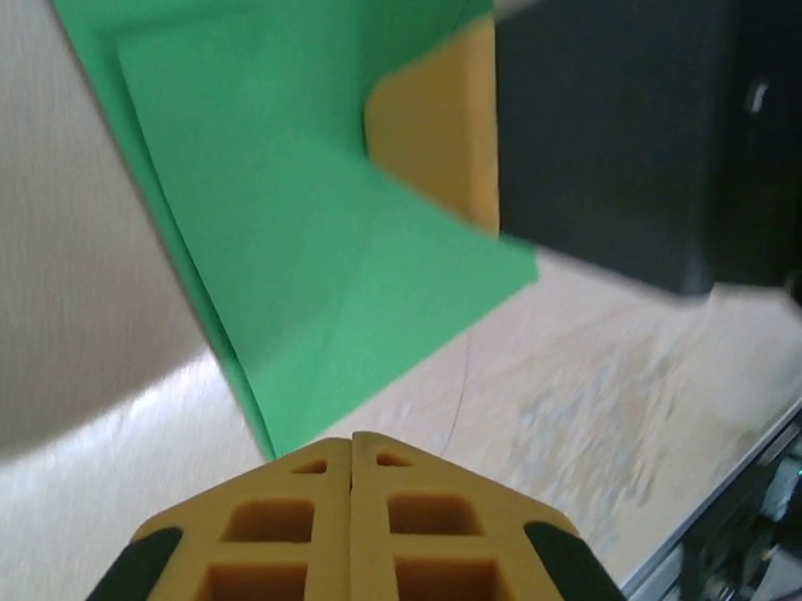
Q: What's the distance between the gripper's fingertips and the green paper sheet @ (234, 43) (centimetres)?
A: 7.9 cm.
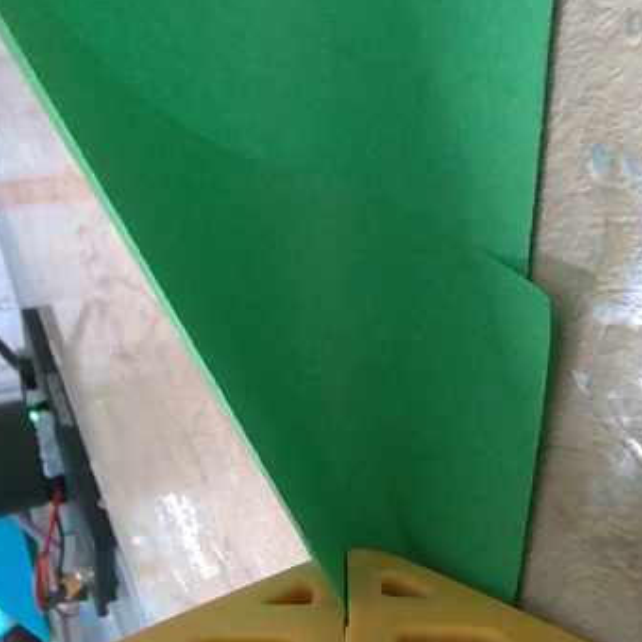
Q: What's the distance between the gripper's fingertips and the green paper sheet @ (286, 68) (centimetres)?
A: 6.3 cm.
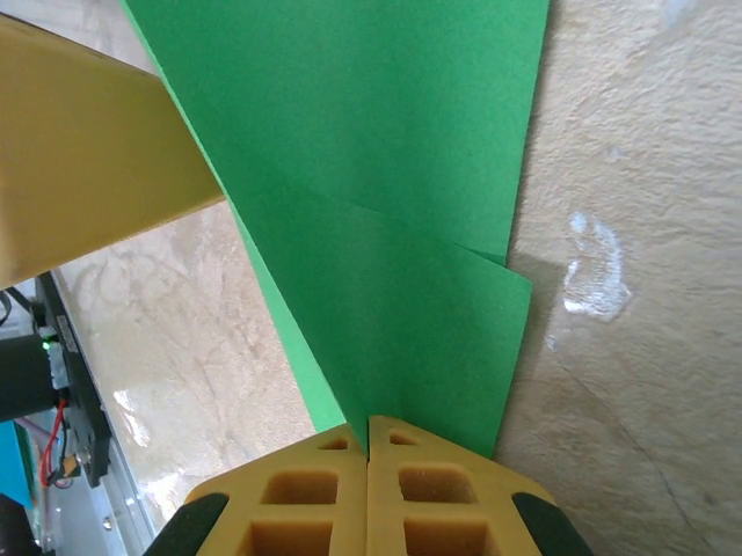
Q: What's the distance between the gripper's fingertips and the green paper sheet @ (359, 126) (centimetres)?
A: 6.1 cm.
